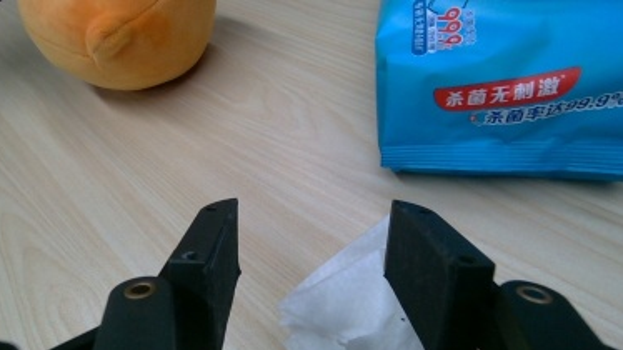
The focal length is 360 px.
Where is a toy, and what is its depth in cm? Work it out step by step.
Location: (127, 44)
Edges: (35, 45), (205, 45)
Size in the image = 205 - 35 = 170 px
Physical size ≈ 11.2 cm
Distance = focal length · physical size / size in the image = 360 · 11.2 / 170 = 23.7 cm
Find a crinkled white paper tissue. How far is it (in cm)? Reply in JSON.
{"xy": [352, 340], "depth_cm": 12.3}
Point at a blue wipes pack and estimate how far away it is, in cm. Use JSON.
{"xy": [505, 70], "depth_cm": 13.8}
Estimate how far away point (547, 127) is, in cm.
14.5
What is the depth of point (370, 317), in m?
0.136
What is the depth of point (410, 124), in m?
0.160
